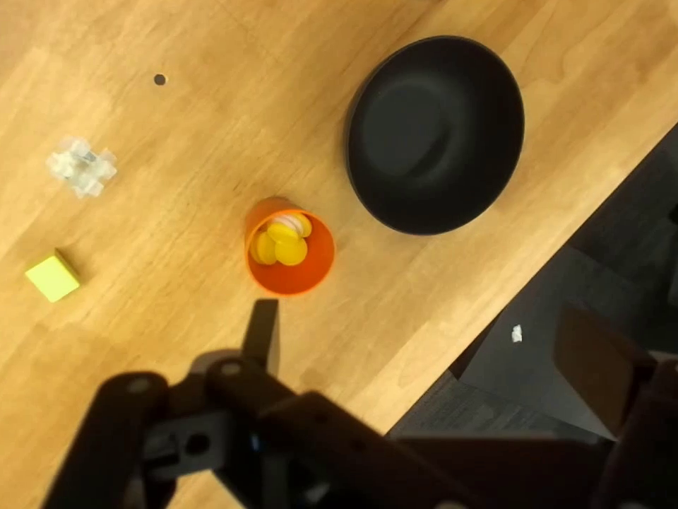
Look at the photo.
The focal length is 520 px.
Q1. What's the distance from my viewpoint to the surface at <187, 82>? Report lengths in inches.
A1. Its depth is about 17.2 inches.

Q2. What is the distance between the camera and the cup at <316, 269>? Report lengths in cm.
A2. The camera is 45.6 centimetres from the cup at <316, 269>.

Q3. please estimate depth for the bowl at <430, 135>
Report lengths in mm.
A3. That's 516 millimetres.

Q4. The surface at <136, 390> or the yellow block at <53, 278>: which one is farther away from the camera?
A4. The yellow block at <53, 278> is further.

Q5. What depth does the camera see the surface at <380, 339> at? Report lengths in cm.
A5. The camera is 58.2 centimetres from the surface at <380, 339>.

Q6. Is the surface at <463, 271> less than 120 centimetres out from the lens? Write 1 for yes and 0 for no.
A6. 1

